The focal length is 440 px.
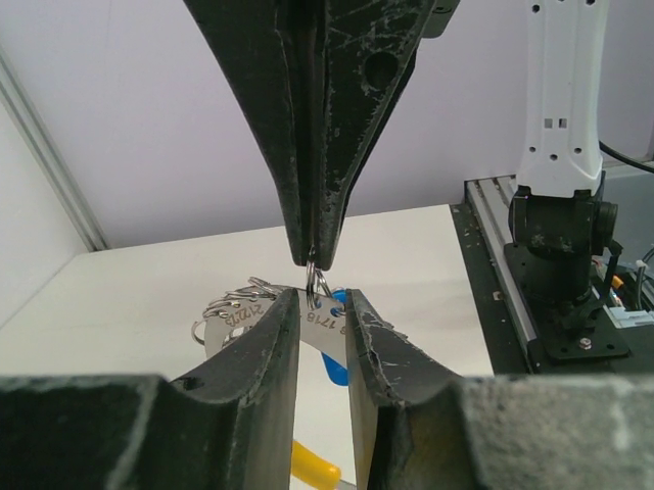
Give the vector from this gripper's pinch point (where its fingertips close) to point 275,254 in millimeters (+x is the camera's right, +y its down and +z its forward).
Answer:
(-79, -3, 542)

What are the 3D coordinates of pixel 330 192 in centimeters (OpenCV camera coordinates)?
(0.1, -1.4, 12.2)

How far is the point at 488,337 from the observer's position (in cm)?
46.4

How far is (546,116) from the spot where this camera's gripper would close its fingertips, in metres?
0.294

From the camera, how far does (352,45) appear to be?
0.088m

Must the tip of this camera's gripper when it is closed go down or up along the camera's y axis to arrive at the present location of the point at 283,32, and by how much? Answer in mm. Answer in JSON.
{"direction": "up", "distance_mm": 61}

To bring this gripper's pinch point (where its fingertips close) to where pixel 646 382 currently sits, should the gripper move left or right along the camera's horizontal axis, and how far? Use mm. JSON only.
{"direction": "right", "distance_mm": 26}

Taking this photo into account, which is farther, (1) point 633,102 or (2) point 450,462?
(1) point 633,102

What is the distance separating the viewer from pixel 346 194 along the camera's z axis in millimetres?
126

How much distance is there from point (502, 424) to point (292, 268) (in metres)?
0.618

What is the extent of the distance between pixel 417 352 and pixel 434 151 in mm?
691

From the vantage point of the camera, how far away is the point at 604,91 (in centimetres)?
65.5

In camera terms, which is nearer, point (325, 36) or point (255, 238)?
point (325, 36)

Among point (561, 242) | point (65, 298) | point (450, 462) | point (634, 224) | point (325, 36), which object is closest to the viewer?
point (450, 462)

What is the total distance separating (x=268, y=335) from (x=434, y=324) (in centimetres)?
41.8

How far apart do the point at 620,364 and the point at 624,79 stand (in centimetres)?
46.9

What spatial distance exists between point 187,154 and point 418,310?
1.658 ft

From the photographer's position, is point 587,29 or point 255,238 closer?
point 587,29

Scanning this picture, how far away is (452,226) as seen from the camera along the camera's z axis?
2.152 feet

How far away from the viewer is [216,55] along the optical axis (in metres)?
0.095

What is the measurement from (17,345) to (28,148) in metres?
0.357

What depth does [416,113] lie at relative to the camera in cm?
70.9

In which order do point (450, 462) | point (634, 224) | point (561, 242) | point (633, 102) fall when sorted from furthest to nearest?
point (633, 102) → point (634, 224) → point (561, 242) → point (450, 462)

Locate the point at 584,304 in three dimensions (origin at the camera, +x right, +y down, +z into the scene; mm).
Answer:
(260, 60, 441)

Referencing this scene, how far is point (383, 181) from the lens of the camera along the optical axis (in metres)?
0.775

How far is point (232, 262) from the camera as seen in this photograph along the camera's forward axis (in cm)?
69.8

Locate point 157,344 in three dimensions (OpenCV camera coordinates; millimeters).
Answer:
(-217, 128, 564)
